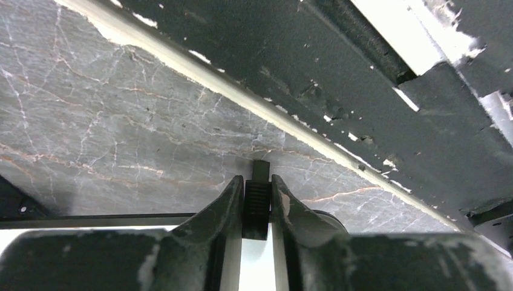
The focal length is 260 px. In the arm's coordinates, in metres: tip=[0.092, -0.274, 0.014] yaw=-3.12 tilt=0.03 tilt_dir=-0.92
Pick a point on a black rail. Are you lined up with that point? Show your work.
Black rail: pixel (338, 79)
Where the gripper would land: (257, 179)
Offset right in the picture ≈ 0.033 m
Offset up in the picture ≈ 0.063 m
Picture right, in the arm's axes = (cos(yaw), sin(yaw)) = (cos(-3.12), sin(-3.12)) = (-1.000, -0.022)
Picture up, in the arm's axes = (-sin(yaw), cos(yaw)) = (0.022, -1.000)
Move = offset right × picture right + offset up × picture up = 0.033 × (-1.000, -0.022) + 0.063 × (0.022, -1.000) = (-0.032, -0.064) m
Target = tip + move = (0.092, -0.274) + (-0.032, -0.064) = (0.060, -0.338) m
Distance to move = √((-0.032)² + (-0.064)²) = 0.072 m
Lined up (within 0.02 m)? 0.072 ≥ 0.02, so no
